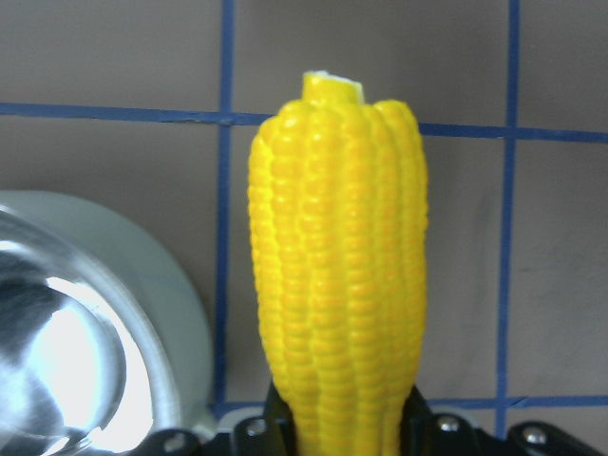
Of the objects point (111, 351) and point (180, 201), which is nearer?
point (111, 351)

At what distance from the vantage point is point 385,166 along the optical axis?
0.373 ft

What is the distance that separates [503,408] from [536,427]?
1.069ft

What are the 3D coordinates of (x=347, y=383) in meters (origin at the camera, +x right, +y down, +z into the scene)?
(0.011, 0.042, 0.120)

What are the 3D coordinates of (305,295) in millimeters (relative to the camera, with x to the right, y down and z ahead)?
(0, 18, 117)

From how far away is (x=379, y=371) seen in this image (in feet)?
0.397

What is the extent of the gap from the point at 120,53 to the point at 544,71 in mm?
348

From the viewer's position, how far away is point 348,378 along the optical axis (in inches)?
4.72

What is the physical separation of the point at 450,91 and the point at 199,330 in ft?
0.899

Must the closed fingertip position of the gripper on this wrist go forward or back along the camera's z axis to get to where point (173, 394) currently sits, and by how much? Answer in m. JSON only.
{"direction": "forward", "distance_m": 0.072}

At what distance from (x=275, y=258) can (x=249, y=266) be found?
0.242 meters

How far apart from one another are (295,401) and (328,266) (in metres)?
0.042

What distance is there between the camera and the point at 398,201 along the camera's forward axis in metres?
0.117

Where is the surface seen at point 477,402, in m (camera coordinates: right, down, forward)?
(0.151, 0.151, 0.385)

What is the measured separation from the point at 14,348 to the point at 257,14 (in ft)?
1.007

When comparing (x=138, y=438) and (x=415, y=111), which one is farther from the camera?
(x=415, y=111)

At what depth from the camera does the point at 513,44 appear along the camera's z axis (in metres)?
0.369

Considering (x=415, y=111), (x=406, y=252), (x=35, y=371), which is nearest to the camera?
(x=406, y=252)

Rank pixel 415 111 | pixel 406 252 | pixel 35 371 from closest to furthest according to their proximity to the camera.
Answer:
pixel 406 252, pixel 35 371, pixel 415 111

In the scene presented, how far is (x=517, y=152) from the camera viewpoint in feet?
1.231

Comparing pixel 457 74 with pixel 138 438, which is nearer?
pixel 138 438

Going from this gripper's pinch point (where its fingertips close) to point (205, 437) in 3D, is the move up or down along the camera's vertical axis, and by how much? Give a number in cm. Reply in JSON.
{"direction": "down", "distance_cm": 5.9}

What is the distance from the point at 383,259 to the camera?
116 millimetres

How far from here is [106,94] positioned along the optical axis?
33.9 cm

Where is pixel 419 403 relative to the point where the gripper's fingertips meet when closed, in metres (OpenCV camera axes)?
(0.020, -0.008, -0.034)

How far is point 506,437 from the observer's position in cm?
10.6

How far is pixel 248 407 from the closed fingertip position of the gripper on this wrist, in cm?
23.1
